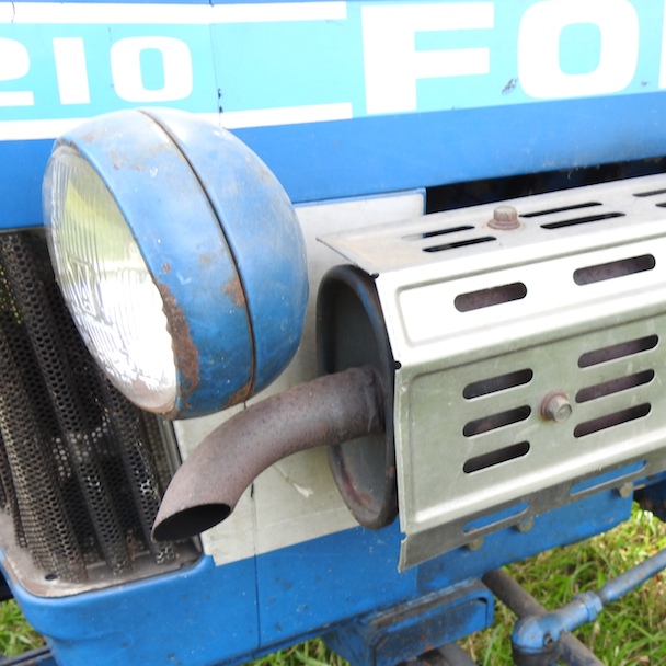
the rusty exhaust pipe located at (266, 447) depth estimate (cm): 96.5
